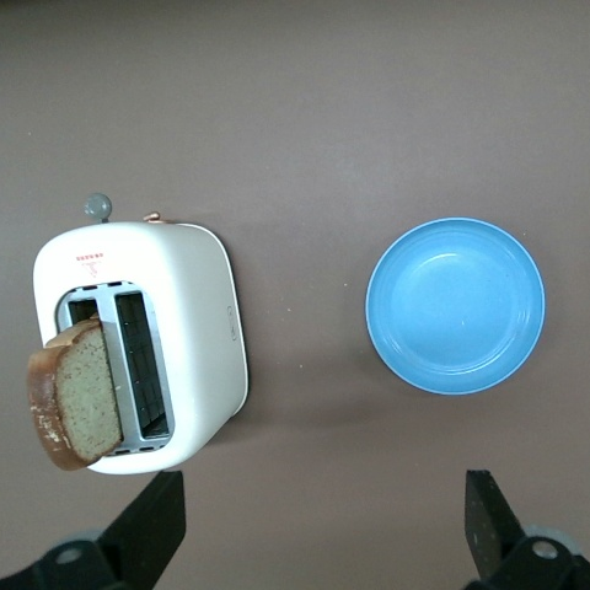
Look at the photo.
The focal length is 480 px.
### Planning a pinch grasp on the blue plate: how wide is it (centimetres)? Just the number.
20

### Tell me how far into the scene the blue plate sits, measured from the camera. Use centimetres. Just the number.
55

